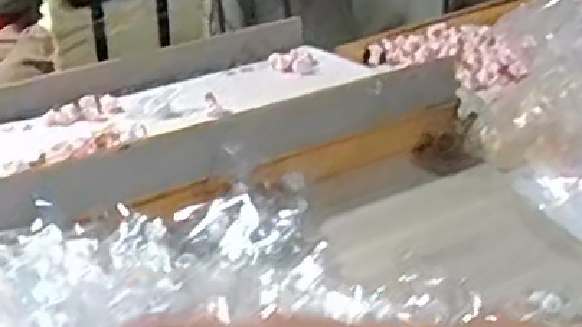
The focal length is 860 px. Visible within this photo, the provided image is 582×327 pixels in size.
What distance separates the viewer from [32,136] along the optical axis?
107.3 cm

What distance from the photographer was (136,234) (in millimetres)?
753

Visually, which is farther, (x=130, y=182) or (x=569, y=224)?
(x=130, y=182)

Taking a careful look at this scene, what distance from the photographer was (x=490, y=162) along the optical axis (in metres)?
0.918

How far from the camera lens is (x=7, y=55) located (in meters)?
1.527

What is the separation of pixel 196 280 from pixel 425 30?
2.074 ft

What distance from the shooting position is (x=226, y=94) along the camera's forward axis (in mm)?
1162

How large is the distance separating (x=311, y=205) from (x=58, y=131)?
1.203 feet

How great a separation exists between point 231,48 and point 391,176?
402 millimetres

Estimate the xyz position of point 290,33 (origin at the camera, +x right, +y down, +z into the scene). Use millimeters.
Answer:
(-1, -186, 1234)

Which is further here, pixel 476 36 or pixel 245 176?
pixel 476 36

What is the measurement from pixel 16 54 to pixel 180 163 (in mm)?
785

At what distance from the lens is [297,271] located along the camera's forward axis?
68.3cm

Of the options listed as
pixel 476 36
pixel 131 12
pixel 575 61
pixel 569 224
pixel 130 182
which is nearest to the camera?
pixel 569 224

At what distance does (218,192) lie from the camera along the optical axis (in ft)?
2.927

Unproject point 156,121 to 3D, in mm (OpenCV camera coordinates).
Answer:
(-167, -51, 1059)

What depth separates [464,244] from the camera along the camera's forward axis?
33.68 inches

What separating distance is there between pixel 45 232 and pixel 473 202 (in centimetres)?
40.8

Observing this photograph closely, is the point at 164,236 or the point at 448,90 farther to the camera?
the point at 448,90

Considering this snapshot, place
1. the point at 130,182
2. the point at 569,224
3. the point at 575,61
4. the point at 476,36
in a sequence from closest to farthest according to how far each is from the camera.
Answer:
the point at 569,224, the point at 130,182, the point at 575,61, the point at 476,36

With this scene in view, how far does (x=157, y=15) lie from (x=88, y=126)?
517 millimetres

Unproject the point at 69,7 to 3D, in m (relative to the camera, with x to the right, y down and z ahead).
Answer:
(-0.380, -0.266, 1.449)

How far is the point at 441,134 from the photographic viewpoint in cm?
98.8
